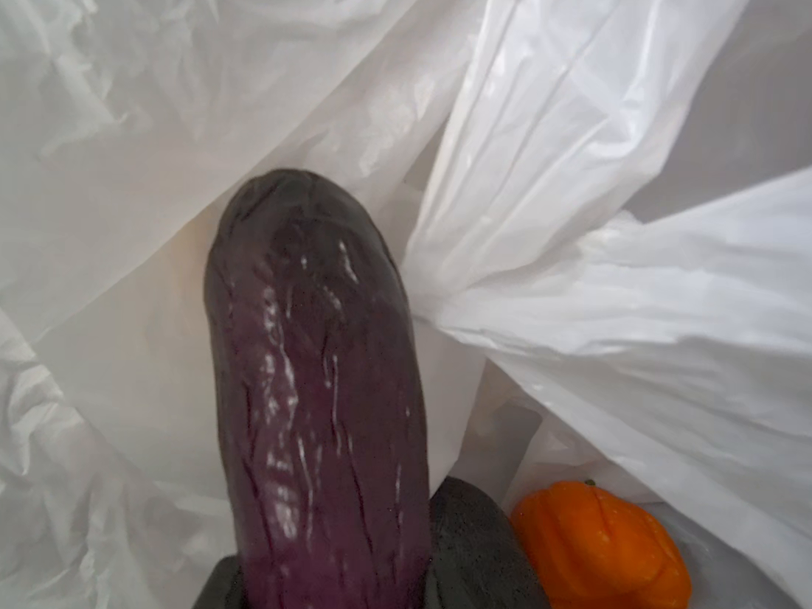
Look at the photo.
Suppose the orange pumpkin located at [601, 553] were placed in the dark purple eggplant located at [306, 298]'s spot. Would it appear larger in the camera image than it does now? Answer: Yes.
If a photographer sorted just the dark purple eggplant located at [306, 298] and the orange pumpkin located at [601, 553] into near and far layers, would the orange pumpkin located at [601, 553] go in the background or the foreground? Answer: The background.
If a tool sweeps the dark purple eggplant located at [306, 298] rightward in the camera image, does the dark purple eggplant located at [306, 298] get closer to the orange pumpkin located at [601, 553]? Answer: Yes.
If a laser pointer's dot moved from the dark purple eggplant located at [306, 298] to the orange pumpkin located at [601, 553] on a screen displaying this picture, would it travel left or right? Answer: Right.
